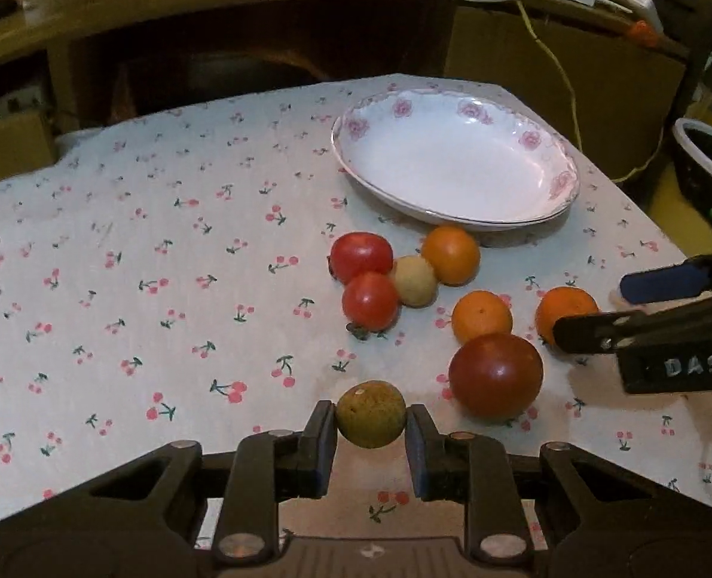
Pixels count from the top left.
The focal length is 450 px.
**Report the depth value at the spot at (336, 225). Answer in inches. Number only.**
11.3

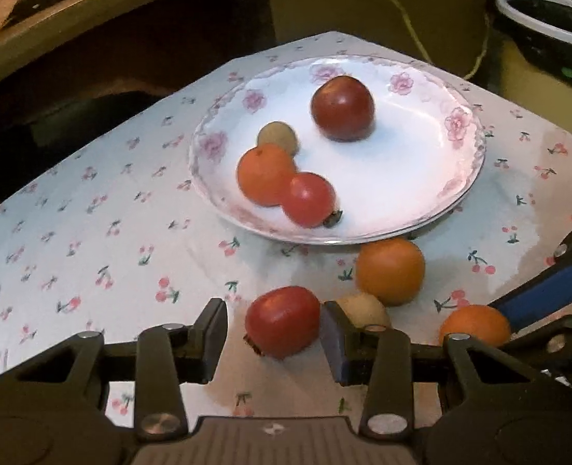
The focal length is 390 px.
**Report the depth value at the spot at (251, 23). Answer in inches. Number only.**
15.4

